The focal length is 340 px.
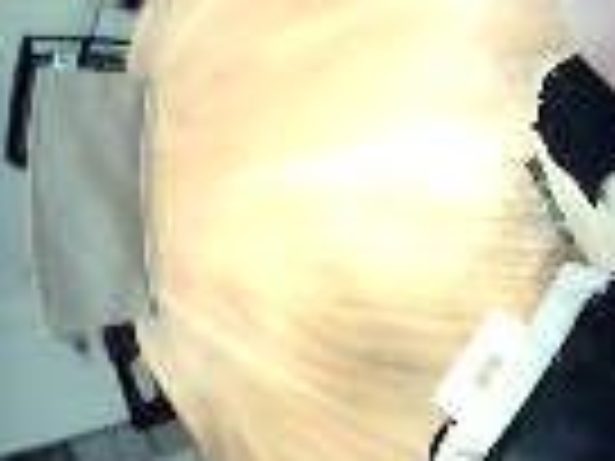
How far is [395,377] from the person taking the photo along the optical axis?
0.114m

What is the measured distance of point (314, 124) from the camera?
5.53 inches

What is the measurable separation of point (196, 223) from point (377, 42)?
0.702 ft

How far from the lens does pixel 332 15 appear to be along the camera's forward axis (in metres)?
0.128

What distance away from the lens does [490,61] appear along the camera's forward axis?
0.247 feet

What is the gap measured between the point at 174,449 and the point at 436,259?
346.4cm

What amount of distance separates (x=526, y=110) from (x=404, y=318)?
7.5 centimetres

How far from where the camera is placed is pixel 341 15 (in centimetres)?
12.4

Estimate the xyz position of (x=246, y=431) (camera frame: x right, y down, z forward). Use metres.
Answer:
(-0.060, 0.163, 0.264)

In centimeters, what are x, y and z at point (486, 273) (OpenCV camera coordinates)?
(4.7, 1.2, 8.2)

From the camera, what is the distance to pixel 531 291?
7.1 cm

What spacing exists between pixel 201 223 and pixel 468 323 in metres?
0.227

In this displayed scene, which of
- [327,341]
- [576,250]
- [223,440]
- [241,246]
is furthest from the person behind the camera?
[223,440]

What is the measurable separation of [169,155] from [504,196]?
13.39 inches

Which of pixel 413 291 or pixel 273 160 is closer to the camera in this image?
pixel 413 291

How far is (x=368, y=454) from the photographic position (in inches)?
5.29

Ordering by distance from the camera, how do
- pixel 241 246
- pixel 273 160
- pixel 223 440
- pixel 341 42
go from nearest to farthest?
1. pixel 341 42
2. pixel 273 160
3. pixel 241 246
4. pixel 223 440

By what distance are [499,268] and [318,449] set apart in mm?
152

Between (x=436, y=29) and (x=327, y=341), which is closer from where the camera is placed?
(x=436, y=29)

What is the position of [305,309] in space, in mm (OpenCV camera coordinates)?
(-2, 36, 159)

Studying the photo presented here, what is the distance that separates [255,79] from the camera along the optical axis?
0.184m

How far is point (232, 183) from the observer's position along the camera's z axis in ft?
0.701
